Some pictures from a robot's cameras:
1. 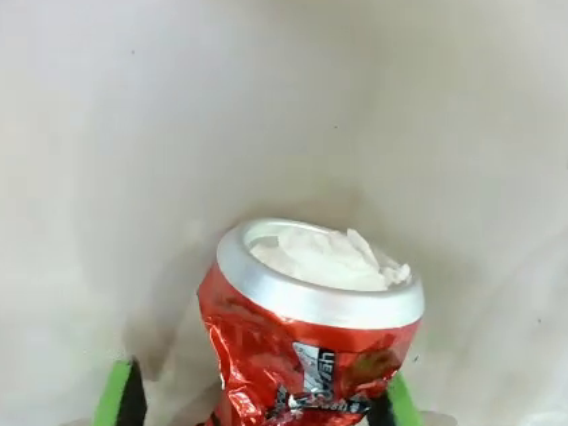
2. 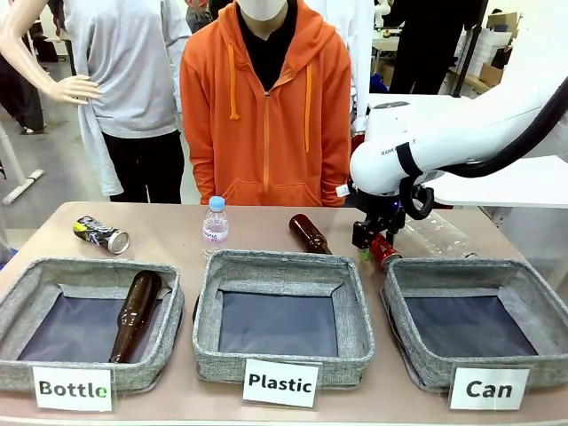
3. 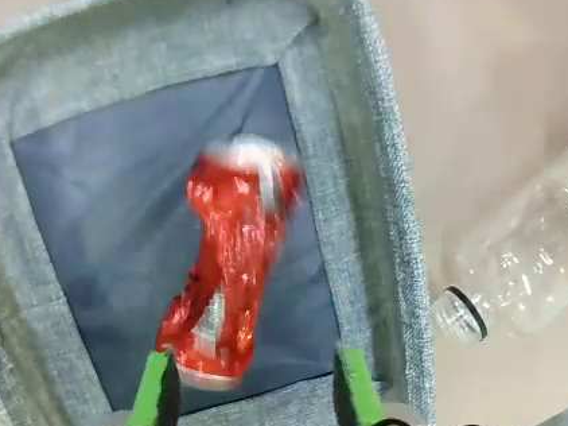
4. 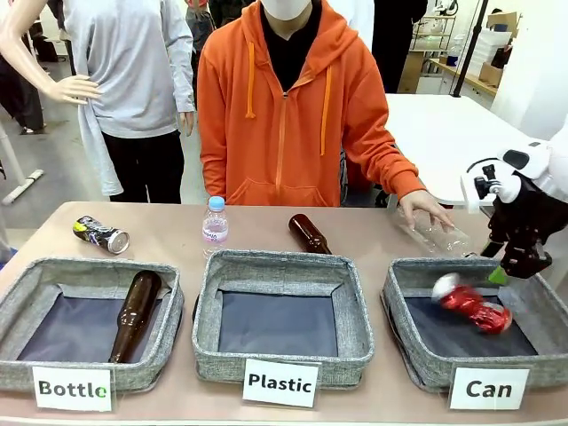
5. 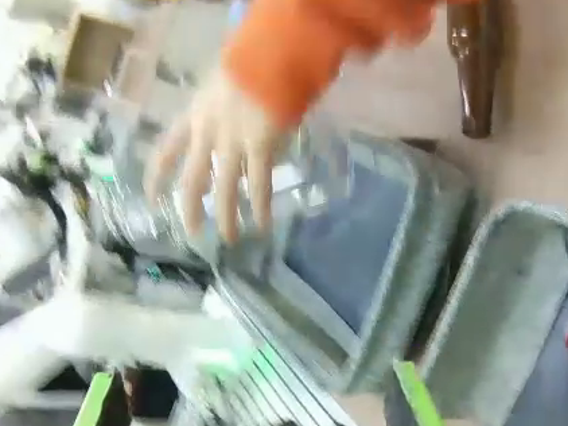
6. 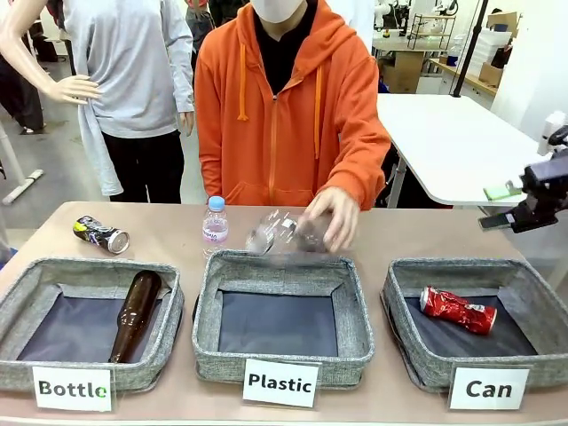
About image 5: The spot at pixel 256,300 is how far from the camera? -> 55.8 cm
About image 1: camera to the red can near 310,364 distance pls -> 10.2 cm
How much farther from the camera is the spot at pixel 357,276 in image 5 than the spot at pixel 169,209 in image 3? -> 24.4 cm
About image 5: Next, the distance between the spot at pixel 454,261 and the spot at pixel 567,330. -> 12.3 cm
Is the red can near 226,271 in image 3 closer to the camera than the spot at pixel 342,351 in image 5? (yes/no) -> yes
